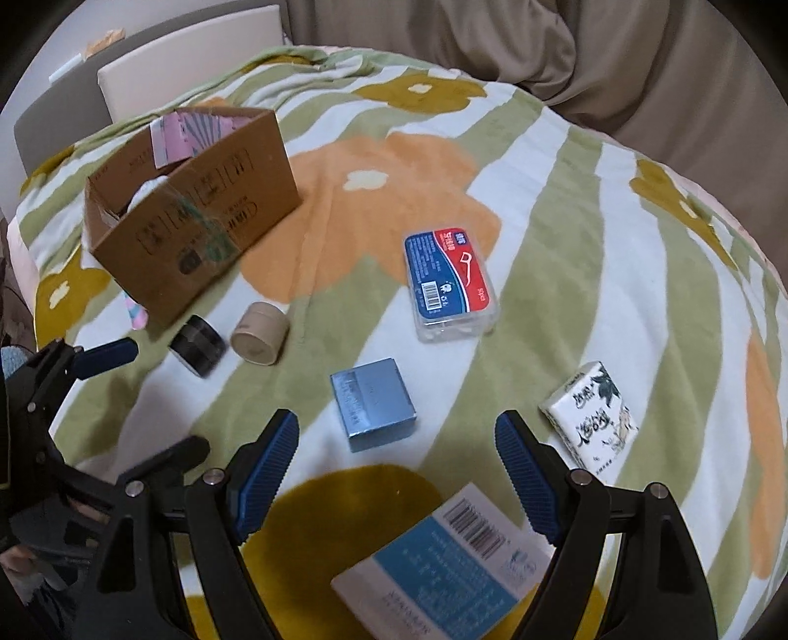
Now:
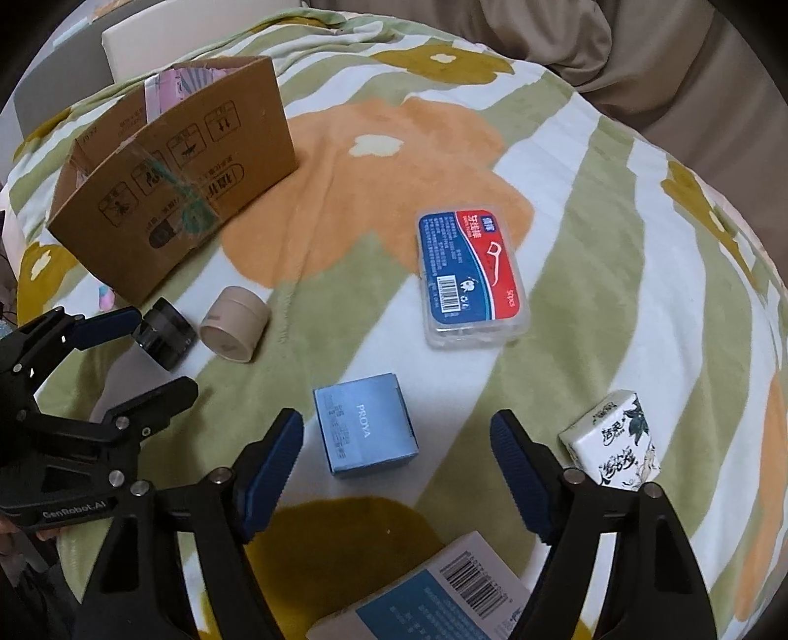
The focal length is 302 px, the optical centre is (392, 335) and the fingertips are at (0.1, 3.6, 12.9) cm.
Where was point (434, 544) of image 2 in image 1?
[438, 502]
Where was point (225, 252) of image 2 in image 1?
[245, 277]
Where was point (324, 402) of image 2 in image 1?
[339, 383]
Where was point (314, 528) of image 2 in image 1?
[334, 494]
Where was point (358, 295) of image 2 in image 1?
[362, 304]
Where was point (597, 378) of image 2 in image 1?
[566, 355]
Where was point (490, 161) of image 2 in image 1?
[464, 184]
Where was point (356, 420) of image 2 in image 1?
[365, 394]
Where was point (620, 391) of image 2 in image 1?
[588, 362]
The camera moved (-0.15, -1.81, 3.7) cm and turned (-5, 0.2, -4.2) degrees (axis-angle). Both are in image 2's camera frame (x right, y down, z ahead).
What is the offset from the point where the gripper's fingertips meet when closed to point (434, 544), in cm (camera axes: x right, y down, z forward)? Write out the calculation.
Same point in image 1: (438, 502)
Lens distortion: too large to triangulate
Depth ~ 11.5 cm
Right of the camera ~ 1.9 cm
Down from the camera ~ 9.8 cm
Offset = (right, down, depth) - fingertips = (1.9, 9.8, 11.5) - (0.1, 3.6, 12.9) = (1.8, 6.2, -1.4) cm
Would the fingertips close on that exact spot? no
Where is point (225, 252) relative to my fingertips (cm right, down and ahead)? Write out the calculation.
Same point in image 1: (245, 277)
Lens distortion: too large to triangulate
Depth ~ 17.7 cm
Right of the camera ~ -11.4 cm
Down from the camera ~ -5.6 cm
Offset = (right, down, depth) - fingertips = (-11.4, -5.6, 17.7) - (0.1, 3.6, 12.9) = (-11.5, -9.2, 4.8) cm
Would the fingertips close on that exact spot? no
